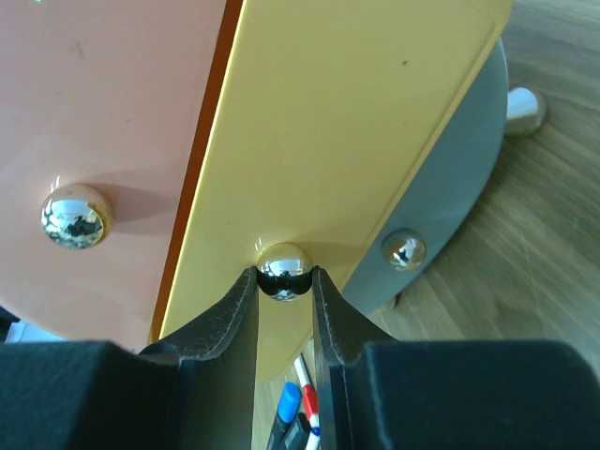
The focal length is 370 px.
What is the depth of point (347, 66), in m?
0.108
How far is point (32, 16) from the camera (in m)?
0.116
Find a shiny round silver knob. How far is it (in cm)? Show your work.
Location: (284, 266)
Edge pixels: (285, 243), (285, 300)
Span in pixels = 300 - 243 = 57 px
Physical span: about 2.1 cm
Distance from the camera = focal length * physical span / span in pixels = 370 * 2.1 / 57 = 13.6 cm
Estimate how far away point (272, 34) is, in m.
0.101
